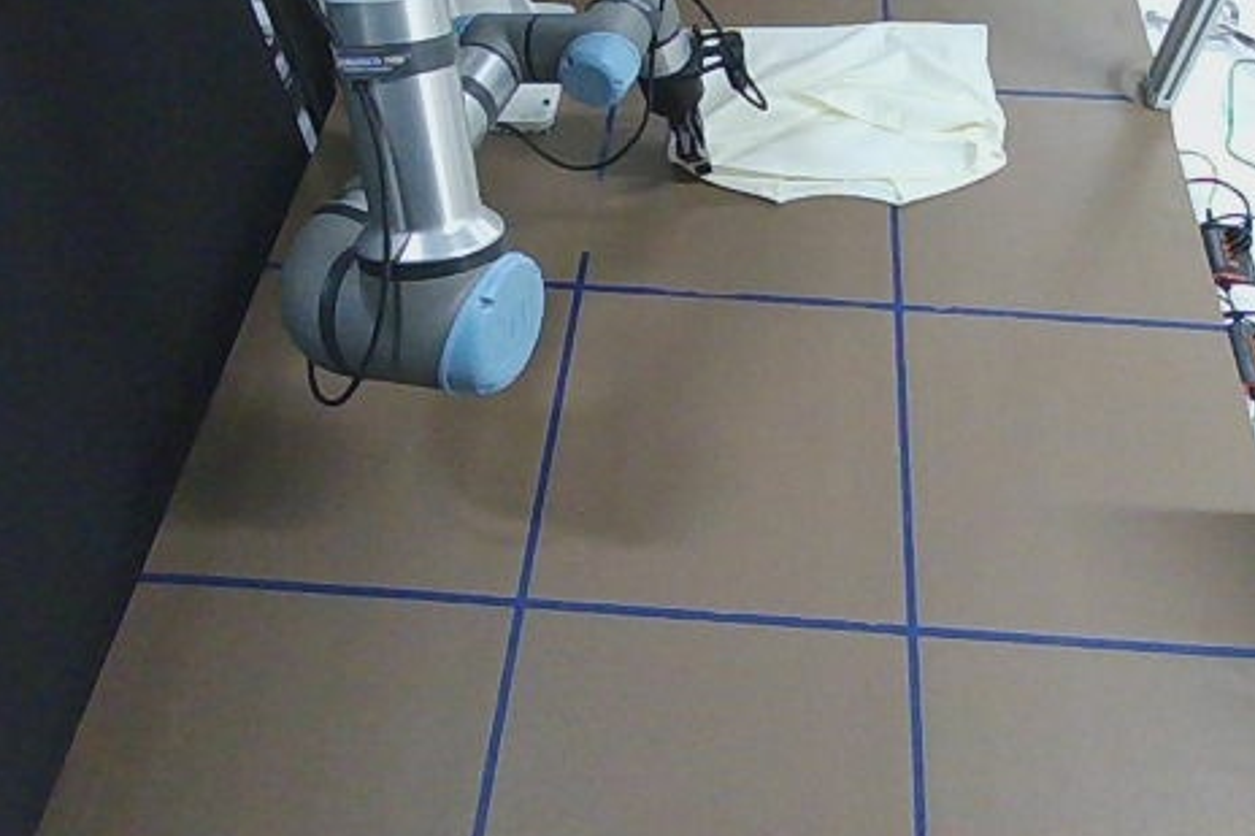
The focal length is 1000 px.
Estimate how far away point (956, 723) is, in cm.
95.6
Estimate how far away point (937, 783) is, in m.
0.927
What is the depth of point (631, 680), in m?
0.979
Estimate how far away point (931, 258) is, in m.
1.285
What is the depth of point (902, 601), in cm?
102.5
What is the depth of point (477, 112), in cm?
100.7
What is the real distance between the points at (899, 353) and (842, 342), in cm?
6.9
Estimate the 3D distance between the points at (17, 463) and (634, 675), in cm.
59.7
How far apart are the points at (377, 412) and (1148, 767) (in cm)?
87.9
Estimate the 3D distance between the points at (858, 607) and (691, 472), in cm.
23.1
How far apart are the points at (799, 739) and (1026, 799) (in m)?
0.212
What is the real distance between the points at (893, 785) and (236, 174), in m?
1.040
